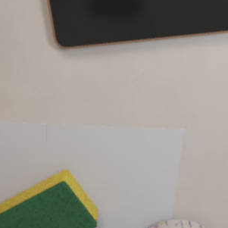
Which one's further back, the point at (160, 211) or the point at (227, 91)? The point at (160, 211)
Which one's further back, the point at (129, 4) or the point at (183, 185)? The point at (183, 185)
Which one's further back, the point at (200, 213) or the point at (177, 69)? The point at (200, 213)
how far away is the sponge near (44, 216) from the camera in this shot Roughly 34.1 centimetres
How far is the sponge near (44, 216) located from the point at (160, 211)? Roughly 11.6 centimetres
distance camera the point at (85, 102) Roughly 32.7 centimetres
